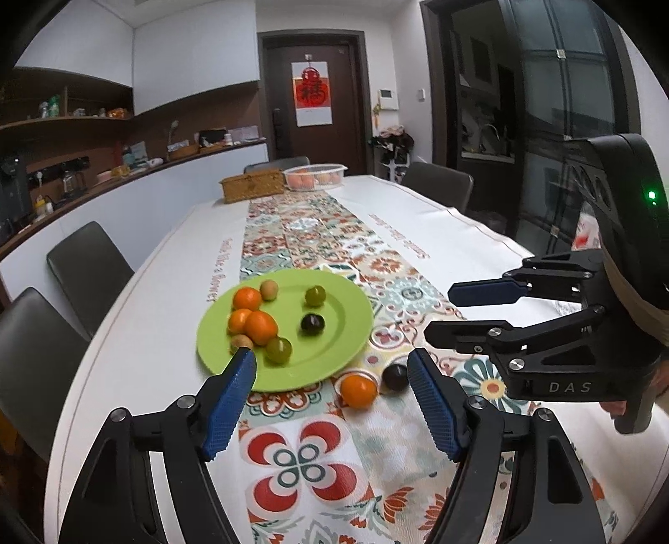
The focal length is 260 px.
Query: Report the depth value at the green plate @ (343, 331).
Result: 29 centimeters from the camera.
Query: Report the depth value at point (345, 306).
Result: 33 centimeters from the camera.
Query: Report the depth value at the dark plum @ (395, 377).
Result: 22 centimeters from the camera.
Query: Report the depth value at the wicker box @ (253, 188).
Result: 96 centimeters from the camera.
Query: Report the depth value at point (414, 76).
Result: 156 centimeters from the camera.
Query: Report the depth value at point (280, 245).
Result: 54 centimeters from the camera.
